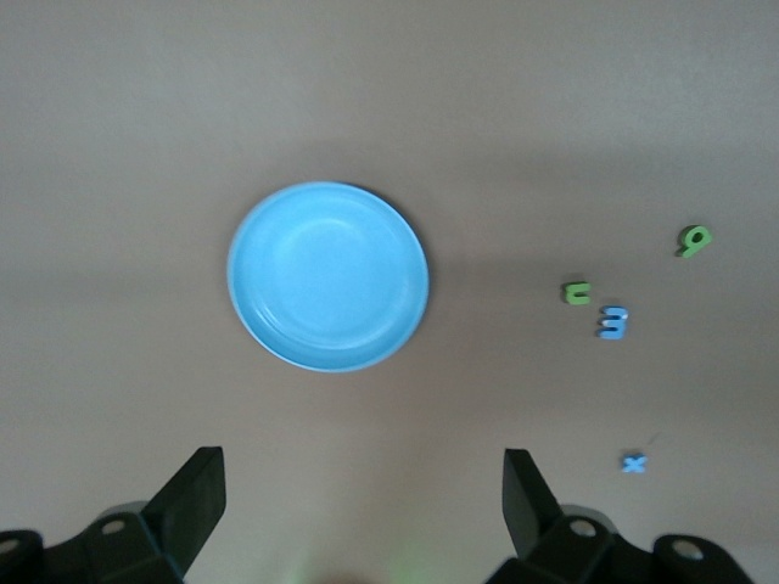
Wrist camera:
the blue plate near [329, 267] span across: 20.0 cm
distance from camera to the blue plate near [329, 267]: 49.1 cm
